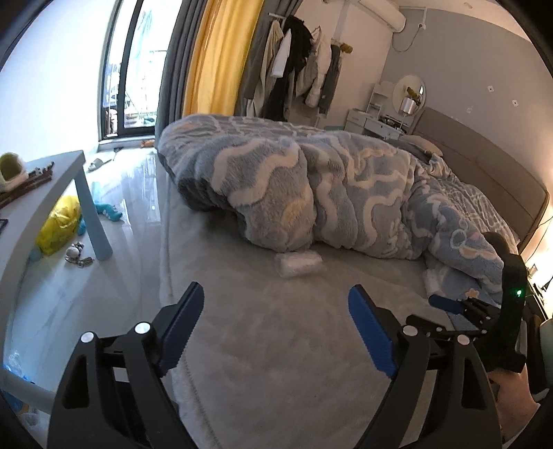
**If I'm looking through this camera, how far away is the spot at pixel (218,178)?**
Approx. 9.1 inches.

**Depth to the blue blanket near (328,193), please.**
Approx. 12.2 inches.

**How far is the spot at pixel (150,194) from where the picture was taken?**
Approx. 42.6 inches.

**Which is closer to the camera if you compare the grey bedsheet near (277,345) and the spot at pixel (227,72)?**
The grey bedsheet near (277,345).

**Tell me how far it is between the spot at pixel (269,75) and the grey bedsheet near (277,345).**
Approx. 67.7 inches.

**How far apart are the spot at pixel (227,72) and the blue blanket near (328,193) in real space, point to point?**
Approx. 65.4 inches.

